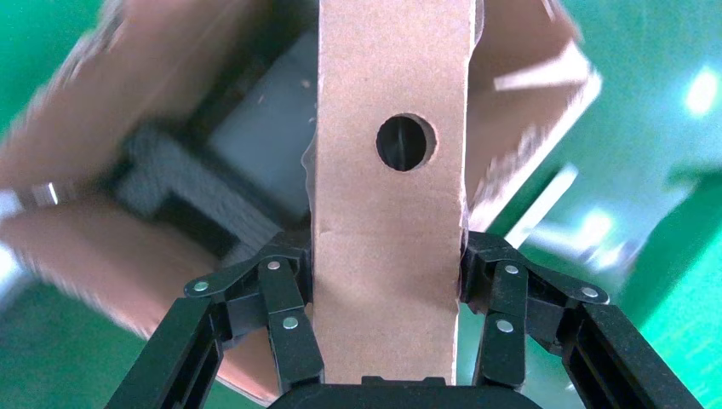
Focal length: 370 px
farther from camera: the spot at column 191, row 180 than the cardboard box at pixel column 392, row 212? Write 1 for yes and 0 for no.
1
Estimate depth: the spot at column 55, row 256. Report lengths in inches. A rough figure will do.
11 in
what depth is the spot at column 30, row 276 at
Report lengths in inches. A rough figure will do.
18 in
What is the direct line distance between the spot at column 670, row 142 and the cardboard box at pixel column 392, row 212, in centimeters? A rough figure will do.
70 cm
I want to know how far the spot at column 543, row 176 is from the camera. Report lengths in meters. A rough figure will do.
0.58 m
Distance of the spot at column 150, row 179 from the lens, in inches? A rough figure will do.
15 in
